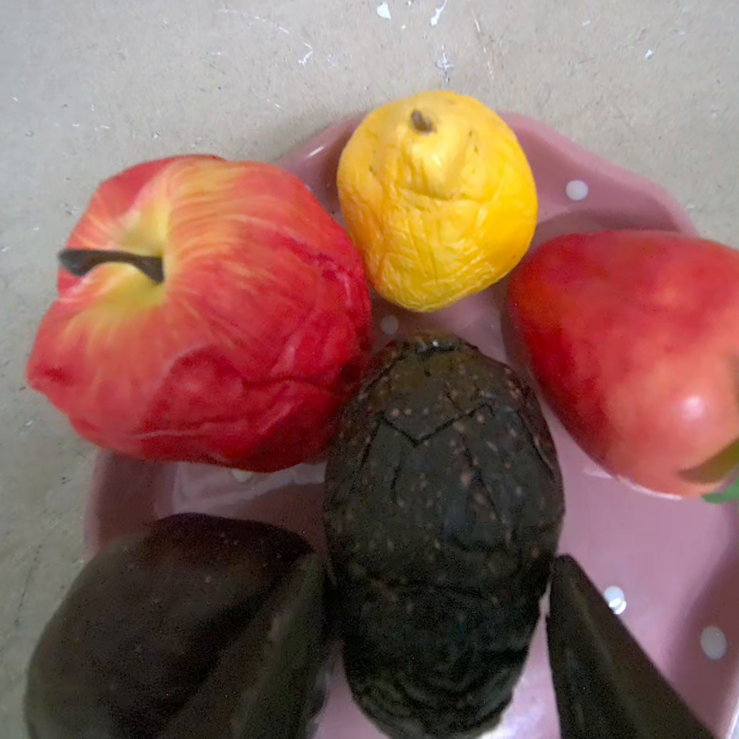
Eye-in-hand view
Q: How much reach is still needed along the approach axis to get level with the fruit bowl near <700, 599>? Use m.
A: 0.019 metres
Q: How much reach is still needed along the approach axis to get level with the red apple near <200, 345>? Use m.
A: 0.012 metres
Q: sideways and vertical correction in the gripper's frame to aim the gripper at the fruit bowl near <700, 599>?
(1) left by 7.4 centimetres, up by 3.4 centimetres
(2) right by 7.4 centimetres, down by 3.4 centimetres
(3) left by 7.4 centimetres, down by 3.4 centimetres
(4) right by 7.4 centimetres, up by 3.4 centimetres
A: (2)
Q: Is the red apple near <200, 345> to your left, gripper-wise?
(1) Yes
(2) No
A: (1)
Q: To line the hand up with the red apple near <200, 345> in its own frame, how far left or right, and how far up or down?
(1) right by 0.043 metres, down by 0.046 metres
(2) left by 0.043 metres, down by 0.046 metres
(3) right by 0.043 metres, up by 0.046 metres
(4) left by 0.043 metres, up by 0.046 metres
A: (4)
